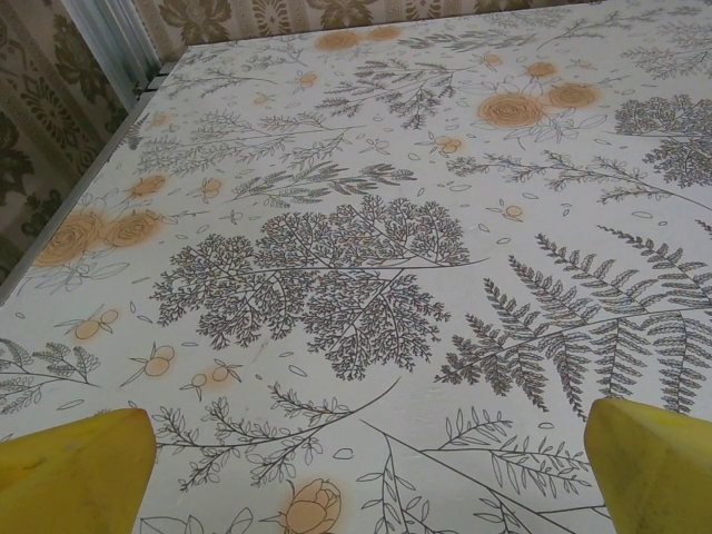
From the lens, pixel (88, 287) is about 22 centimeters away.
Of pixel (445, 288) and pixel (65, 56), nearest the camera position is pixel (445, 288).
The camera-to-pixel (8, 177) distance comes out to 31 centimeters.
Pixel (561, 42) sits 32 centimeters from the camera.
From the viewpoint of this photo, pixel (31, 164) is 33 centimeters away.
